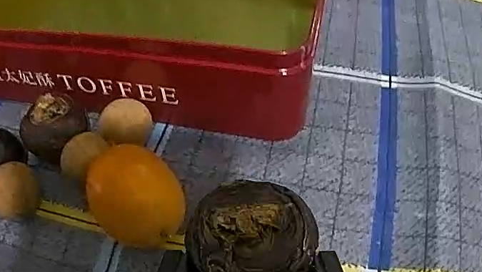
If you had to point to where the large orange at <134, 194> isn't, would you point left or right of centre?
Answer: Right.
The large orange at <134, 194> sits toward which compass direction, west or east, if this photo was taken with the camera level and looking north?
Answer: West.
